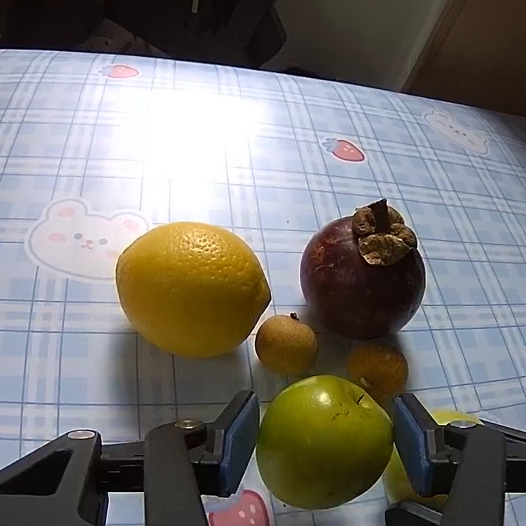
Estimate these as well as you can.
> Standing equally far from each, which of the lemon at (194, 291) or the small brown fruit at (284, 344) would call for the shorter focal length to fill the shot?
the lemon
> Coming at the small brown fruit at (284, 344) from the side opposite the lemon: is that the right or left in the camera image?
right
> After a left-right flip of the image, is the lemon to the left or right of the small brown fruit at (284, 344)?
right
